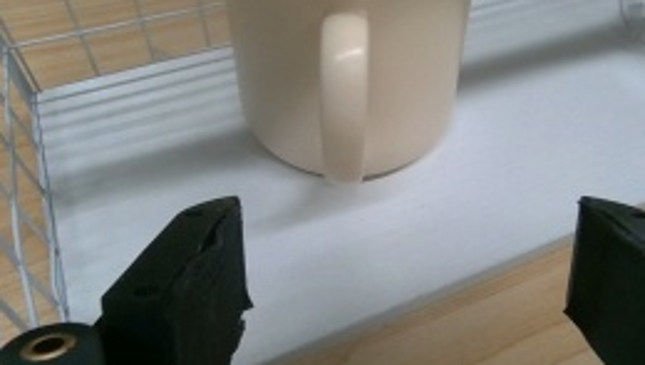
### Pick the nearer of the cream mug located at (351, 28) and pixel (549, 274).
the cream mug located at (351, 28)

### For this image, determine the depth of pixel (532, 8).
10.7 in

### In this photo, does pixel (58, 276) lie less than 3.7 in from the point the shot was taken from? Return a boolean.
false

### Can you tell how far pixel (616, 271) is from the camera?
3.3 in

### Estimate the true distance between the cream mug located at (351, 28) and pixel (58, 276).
5.1 in

